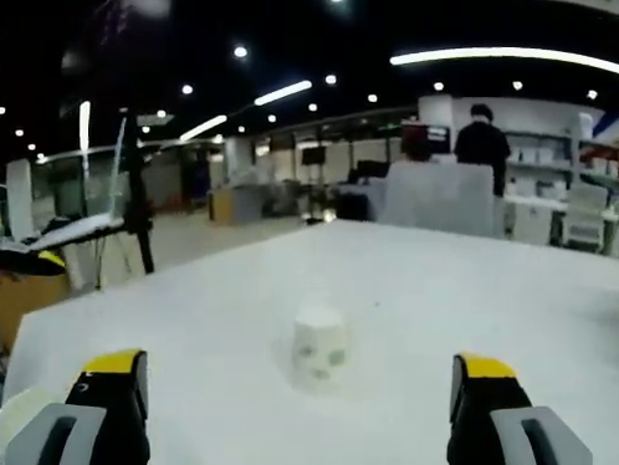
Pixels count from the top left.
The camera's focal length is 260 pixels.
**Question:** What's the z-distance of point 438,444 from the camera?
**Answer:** approx. 14.9 centimeters

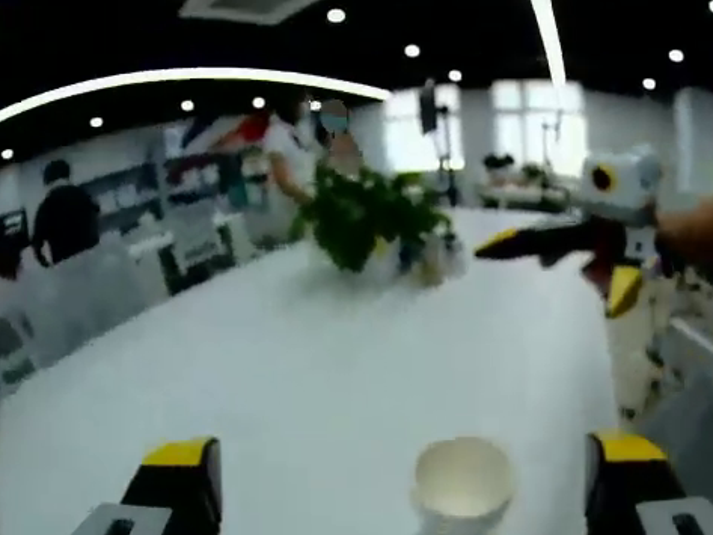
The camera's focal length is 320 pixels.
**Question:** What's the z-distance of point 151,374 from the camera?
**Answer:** approx. 53.3 centimeters

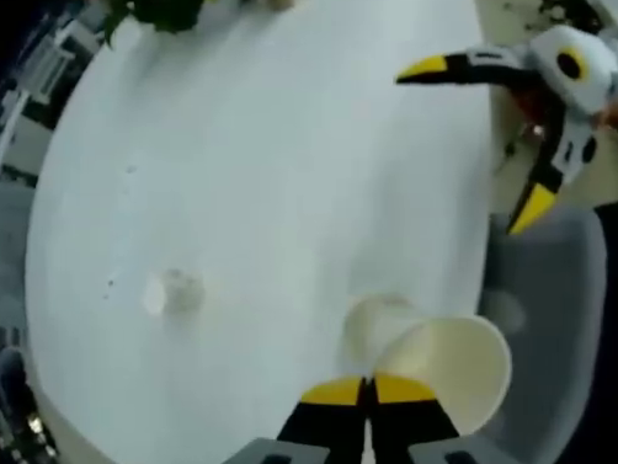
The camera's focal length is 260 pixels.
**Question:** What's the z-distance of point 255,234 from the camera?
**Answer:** approx. 34.3 centimeters

